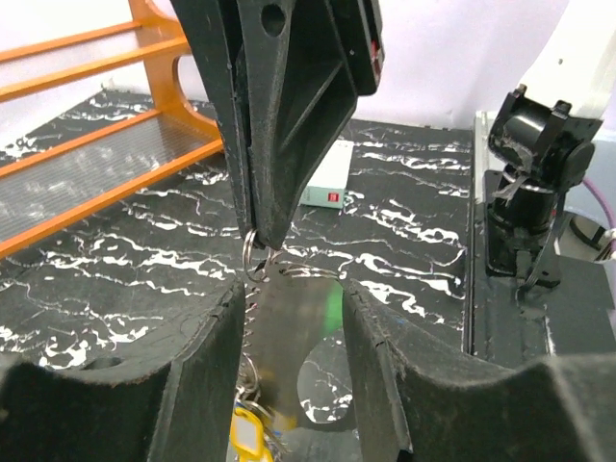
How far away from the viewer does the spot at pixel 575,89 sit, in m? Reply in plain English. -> In camera coordinates, the spot at pixel 575,89 has a depth of 0.366m.
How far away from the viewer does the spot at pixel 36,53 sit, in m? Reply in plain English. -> In camera coordinates, the spot at pixel 36,53 has a depth of 0.511m.
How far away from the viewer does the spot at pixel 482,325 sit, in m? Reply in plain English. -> In camera coordinates, the spot at pixel 482,325 has a depth of 0.381m.
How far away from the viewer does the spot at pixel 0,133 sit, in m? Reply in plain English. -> In camera coordinates, the spot at pixel 0,133 has a depth of 0.655m.
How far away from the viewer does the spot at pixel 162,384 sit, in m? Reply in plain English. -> In camera coordinates, the spot at pixel 162,384 has a depth of 0.060m.
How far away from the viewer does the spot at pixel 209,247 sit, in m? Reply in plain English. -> In camera coordinates, the spot at pixel 209,247 has a depth of 0.460m.
